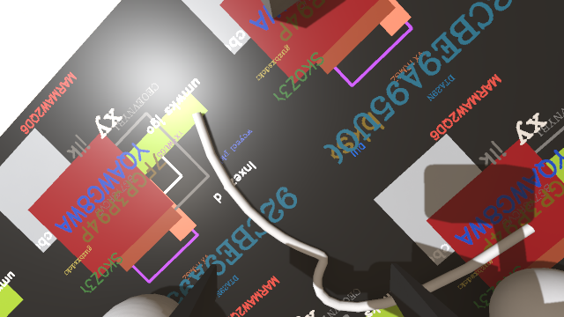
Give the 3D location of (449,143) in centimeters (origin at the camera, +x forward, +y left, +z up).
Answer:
(20.1, -11.6, 1.0)

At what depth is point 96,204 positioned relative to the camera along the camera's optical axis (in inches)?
8.53

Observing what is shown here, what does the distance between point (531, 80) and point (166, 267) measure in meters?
0.288

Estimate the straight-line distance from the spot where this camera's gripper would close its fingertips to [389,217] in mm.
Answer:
94

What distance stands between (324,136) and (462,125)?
9.4 centimetres

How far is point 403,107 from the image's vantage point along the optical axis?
0.656 ft

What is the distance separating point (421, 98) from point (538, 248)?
0.444 ft

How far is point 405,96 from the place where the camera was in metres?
0.199

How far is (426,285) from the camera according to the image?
0.207m

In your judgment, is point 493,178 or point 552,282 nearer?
point 552,282

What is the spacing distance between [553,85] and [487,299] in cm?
15.5

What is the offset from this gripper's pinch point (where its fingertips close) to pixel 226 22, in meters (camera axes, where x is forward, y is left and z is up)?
(0.057, 0.049, 0.152)

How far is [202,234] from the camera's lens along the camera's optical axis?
21.5 cm

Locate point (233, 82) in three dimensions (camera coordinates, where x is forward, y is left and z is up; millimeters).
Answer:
(203, 34, 53)

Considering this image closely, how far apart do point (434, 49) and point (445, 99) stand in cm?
3.5

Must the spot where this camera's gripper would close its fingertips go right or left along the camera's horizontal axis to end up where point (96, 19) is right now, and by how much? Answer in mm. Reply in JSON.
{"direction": "left", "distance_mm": 141}

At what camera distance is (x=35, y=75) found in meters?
0.211

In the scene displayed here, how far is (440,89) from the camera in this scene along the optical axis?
0.198m

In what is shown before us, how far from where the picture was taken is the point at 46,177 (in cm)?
21.6

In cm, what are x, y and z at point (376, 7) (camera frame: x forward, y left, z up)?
(19.4, -6.3, 10.1)

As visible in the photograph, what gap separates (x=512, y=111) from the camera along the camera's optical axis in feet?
0.646

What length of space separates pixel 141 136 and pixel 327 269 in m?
0.166
